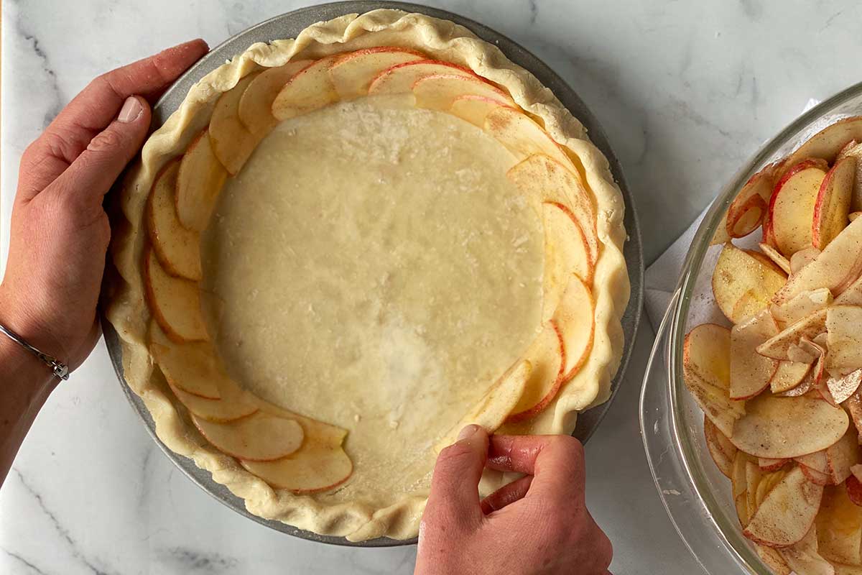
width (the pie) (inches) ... 9.6
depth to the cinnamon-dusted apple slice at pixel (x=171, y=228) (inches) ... 20.7
